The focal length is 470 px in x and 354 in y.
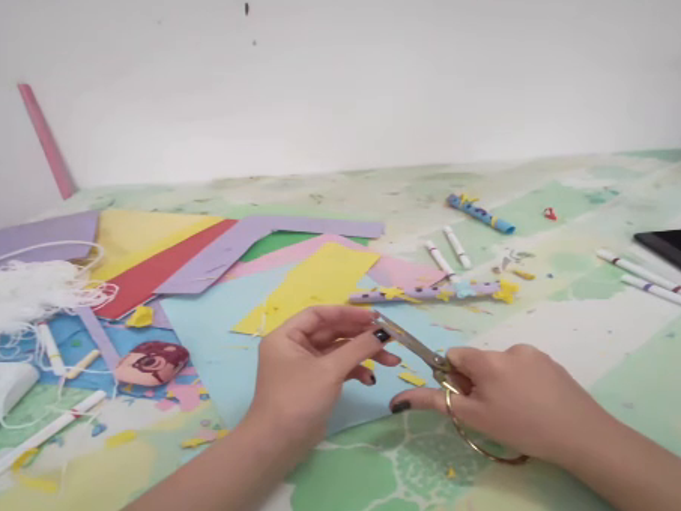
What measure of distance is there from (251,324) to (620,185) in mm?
648

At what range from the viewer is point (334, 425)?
1.034ft

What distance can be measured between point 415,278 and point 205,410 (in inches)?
10.74

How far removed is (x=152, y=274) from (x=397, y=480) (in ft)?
1.325

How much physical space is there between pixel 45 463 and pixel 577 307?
46.2 cm

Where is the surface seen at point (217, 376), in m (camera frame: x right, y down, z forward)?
(-0.102, 0.133, 0.378)

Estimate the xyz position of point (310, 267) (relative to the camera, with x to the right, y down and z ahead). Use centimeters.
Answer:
(-3.6, 2.0, 55.0)

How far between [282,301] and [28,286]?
284 mm

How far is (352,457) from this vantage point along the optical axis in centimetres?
29.1

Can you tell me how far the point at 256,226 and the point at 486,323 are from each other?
0.392 meters

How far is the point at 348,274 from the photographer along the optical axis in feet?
1.714

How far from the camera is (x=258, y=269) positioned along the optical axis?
1.805ft

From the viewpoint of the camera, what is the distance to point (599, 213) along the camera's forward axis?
649 millimetres

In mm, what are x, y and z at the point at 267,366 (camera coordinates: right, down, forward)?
(-46, 91, 283)

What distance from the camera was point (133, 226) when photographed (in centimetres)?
72.4

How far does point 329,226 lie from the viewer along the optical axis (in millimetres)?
665

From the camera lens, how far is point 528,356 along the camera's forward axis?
283 mm

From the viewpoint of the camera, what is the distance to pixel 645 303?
1.427ft
